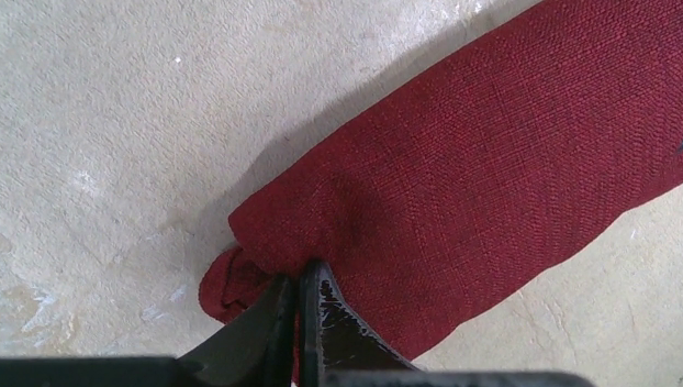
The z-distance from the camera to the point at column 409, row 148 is 13.3 cm.
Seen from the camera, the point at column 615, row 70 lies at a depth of 13.7 cm.
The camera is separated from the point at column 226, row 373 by 6.8 cm.
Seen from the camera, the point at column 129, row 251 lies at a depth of 13.8 cm.
